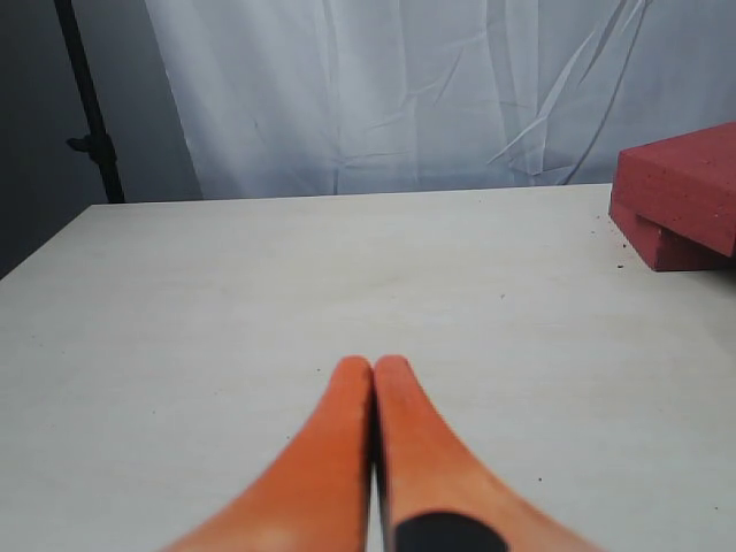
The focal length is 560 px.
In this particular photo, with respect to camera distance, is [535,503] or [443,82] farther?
[443,82]

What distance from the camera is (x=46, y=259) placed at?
597mm

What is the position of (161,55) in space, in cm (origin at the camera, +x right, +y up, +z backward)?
(-24.0, 22.8, -67.0)

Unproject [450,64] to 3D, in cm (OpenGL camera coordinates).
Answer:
(9.3, 20.5, -62.8)

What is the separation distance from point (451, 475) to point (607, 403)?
332mm

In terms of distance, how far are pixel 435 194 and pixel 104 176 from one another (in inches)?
17.04

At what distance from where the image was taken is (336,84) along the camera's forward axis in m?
0.653

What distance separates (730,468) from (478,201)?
1.263ft

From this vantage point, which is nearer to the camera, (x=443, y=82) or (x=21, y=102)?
(x=443, y=82)

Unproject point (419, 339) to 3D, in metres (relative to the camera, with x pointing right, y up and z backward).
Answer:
(0.041, -0.069, -0.435)

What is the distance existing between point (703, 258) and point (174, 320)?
0.455 meters

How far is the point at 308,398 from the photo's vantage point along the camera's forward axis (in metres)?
0.387

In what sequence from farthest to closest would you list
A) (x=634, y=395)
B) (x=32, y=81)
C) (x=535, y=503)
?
(x=32, y=81) > (x=634, y=395) > (x=535, y=503)

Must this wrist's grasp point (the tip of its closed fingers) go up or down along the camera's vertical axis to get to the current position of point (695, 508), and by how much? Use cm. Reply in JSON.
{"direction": "down", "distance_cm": 10.3}

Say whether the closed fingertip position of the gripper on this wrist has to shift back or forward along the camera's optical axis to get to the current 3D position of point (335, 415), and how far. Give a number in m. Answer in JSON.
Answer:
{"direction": "back", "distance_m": 0.029}

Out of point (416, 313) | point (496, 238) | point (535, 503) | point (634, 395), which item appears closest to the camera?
point (535, 503)

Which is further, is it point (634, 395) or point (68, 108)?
point (68, 108)

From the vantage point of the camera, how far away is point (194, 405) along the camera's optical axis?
389mm

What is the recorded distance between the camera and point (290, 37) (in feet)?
2.074

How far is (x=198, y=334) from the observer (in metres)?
0.460

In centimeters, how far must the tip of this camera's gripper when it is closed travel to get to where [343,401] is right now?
2.6

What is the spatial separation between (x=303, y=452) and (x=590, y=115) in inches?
25.54

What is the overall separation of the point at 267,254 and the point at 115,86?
328 millimetres

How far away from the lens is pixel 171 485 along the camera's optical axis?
0.332m

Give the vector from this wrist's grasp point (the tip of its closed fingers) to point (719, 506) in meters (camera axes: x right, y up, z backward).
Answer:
(0.182, -0.102, -0.177)

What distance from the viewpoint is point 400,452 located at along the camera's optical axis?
8.0 cm

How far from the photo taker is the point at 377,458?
0.100 m
